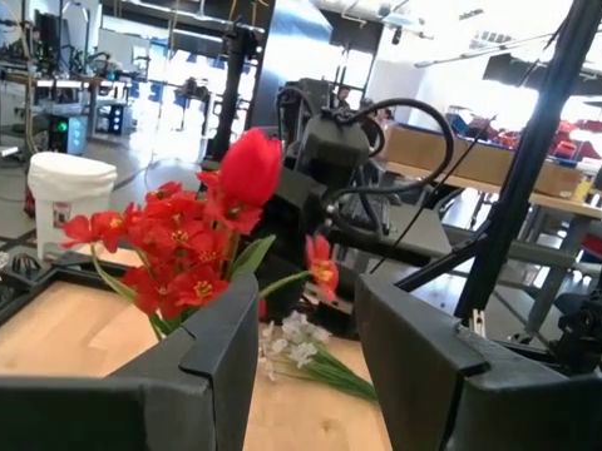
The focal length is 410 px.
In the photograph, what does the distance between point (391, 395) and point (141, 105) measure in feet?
17.569

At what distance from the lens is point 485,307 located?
0.731 metres

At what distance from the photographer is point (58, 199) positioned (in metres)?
2.149

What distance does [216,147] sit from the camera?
4.125ft

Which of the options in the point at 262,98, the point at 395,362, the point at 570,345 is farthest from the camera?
the point at 262,98

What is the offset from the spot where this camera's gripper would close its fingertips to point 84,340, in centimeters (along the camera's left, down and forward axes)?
(30.5, 14.1, 43.5)

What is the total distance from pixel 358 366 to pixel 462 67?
493.9 cm

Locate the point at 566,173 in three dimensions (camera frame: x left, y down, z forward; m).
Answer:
(-1.499, -0.295, 2.404)

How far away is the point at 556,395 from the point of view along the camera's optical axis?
44 millimetres

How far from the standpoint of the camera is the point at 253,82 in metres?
1.091

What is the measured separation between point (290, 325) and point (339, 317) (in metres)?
0.102

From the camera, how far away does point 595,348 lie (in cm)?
75.3

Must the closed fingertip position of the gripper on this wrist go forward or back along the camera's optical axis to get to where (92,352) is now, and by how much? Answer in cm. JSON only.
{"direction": "forward", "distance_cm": 41.8}

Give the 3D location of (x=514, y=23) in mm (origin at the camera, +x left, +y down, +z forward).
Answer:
(-2354, -2241, 4660)

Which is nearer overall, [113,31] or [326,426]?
[326,426]

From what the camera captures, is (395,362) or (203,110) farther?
(203,110)

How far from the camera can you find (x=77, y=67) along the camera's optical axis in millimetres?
4267

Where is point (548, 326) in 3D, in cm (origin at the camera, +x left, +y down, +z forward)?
(-146.1, 59.9, 249.4)

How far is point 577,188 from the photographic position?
242.1cm

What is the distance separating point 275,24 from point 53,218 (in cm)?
181.7

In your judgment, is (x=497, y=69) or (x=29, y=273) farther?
(x=497, y=69)

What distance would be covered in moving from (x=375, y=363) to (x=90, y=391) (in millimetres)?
71

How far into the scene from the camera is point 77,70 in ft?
14.018

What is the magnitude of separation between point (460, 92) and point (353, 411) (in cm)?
496.9

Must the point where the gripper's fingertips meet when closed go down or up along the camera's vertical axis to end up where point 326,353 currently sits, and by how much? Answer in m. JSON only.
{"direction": "down", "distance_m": 0.176}

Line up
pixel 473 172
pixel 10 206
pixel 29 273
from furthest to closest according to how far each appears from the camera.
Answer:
1. pixel 10 206
2. pixel 473 172
3. pixel 29 273

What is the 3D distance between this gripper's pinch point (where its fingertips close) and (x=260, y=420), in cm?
44.6
